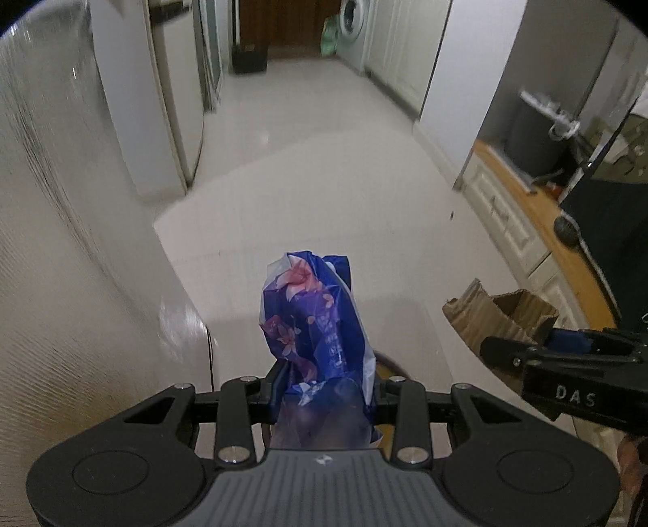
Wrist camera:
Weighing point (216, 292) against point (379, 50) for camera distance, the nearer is point (216, 292).
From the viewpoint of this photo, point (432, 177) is 116.5 cm away.
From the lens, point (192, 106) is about 97.1 cm away.
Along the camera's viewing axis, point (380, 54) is 144.0 cm out.
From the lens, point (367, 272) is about 87.7 cm away.
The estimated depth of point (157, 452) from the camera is 5.6 cm.
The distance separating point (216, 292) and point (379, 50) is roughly 179.2 cm.
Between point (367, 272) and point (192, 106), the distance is 96.7 cm.
